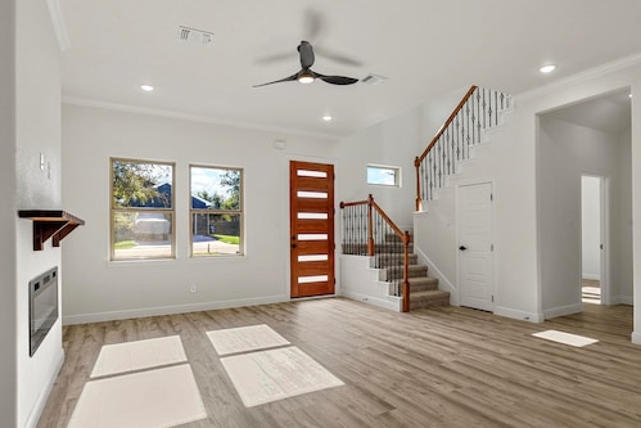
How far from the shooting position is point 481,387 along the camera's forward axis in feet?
9.35

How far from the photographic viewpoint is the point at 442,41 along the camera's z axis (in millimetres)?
3675

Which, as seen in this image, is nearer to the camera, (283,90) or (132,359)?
(132,359)

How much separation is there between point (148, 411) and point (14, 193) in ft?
5.37

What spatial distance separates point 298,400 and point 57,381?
6.88 ft

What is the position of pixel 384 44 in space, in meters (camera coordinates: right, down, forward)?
(0.64, -1.66, 3.73)

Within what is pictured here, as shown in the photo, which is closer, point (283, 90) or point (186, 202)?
point (283, 90)

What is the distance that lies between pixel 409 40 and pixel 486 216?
3.13m

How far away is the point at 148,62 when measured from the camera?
13.5 feet

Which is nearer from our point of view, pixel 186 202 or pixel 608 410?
pixel 608 410

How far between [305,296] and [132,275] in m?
2.84

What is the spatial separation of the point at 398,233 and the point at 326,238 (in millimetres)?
1566

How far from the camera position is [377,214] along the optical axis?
747 centimetres

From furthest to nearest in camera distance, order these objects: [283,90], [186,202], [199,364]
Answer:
1. [186,202]
2. [283,90]
3. [199,364]

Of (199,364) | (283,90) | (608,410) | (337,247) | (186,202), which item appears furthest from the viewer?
(337,247)

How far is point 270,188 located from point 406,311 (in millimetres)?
3060

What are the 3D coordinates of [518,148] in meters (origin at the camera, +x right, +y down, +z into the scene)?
(2.77, -0.91, 5.21)

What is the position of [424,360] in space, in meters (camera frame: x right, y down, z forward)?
(0.99, 1.39, 3.50)

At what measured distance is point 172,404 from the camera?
2.69m

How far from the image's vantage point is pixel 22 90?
7.37 feet

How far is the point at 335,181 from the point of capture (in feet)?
23.7

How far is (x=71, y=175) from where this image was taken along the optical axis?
17.0ft

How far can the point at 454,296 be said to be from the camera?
618 cm
